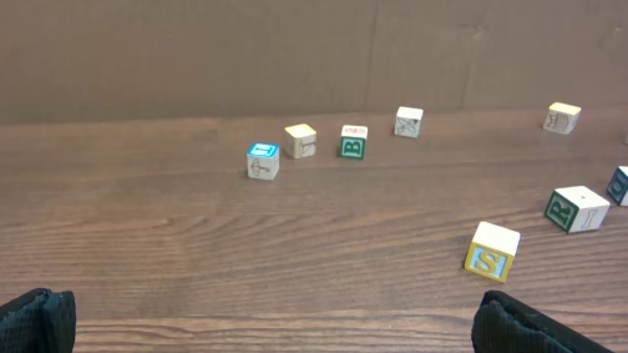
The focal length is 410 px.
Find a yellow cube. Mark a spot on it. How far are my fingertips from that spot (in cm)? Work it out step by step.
Where the fingertips would meet: pixel (254, 313), depth ~ 9.5 cm
Yellow cube: pixel (496, 241), depth ~ 31.5 cm
Forward = object depth - fingertip depth = 31.5 - 9.5 = 22.0 cm
Right of the fingertips ~ 18.8 cm
Down from the fingertips ~ 2.3 cm
Straight-line distance = sqrt(forward**2 + right**2 + down**2) = sqrt(22.0**2 + 18.8**2 + 2.3**2) = 29.0 cm
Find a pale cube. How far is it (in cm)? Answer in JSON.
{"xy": [562, 114], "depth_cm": 52.6}
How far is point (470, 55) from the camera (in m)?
0.584
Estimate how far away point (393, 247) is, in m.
0.359
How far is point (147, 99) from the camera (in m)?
0.648
